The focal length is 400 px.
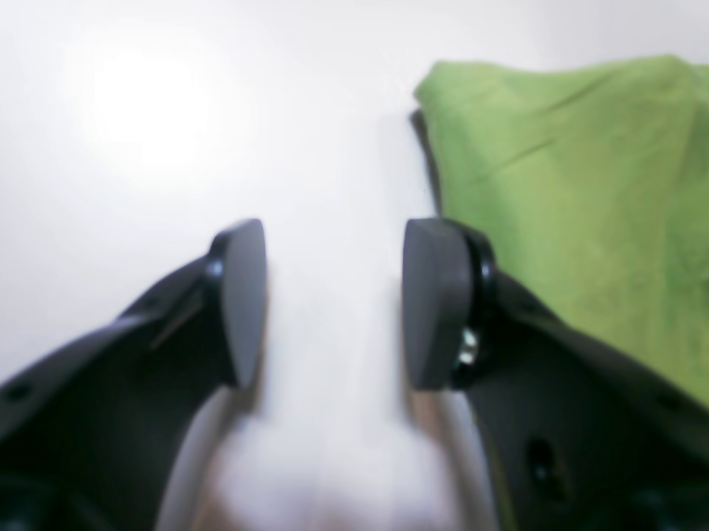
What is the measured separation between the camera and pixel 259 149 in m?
0.125

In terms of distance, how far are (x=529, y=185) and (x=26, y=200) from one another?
14.4 cm

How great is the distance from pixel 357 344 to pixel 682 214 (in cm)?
12.8

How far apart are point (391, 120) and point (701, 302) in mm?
130

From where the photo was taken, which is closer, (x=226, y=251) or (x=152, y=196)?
(x=226, y=251)

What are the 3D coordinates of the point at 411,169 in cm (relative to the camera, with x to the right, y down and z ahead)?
(2.0, -3.3, 14.0)

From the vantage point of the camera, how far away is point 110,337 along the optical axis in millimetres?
64

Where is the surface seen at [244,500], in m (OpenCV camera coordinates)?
(-0.033, 0.071, 0.119)

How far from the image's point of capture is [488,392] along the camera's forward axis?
0.284ft

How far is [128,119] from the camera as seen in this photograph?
115 millimetres

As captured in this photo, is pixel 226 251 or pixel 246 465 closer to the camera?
pixel 226 251

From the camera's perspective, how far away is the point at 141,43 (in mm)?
117

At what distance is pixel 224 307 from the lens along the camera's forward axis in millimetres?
82

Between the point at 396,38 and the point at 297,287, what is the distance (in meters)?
0.092

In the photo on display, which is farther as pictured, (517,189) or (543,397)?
(517,189)

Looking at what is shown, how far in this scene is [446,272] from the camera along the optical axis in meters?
0.081

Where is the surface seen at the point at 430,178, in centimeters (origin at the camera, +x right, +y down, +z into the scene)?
(2.6, -3.0, 14.2)

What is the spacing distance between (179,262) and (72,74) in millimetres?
62

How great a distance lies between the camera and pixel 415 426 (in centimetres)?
13.5

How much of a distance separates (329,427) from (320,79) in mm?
113

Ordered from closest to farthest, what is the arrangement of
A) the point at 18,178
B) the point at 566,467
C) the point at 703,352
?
the point at 566,467 → the point at 18,178 → the point at 703,352

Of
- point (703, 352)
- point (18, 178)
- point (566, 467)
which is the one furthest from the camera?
point (703, 352)

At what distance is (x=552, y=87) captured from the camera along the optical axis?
13.1 centimetres
